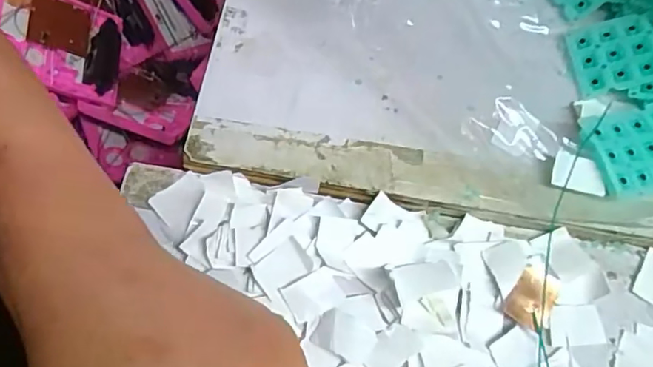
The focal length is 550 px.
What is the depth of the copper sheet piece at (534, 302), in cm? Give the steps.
Edges: (549, 275), (517, 324)
Real span ≈ 3.0 cm
Span in pixels = √((549 - 517)² + (324 - 275)²) = 59 px
Distance from the camera = focal length · real span / span in pixels = 550 · 3.0 / 59 = 28.0 cm
